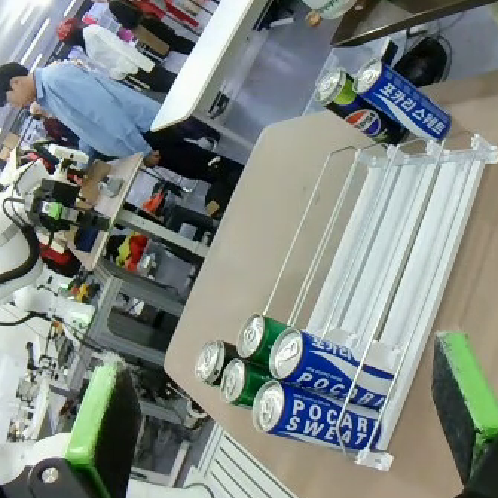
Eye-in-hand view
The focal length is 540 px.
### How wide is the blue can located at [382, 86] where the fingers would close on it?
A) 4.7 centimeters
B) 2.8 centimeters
A

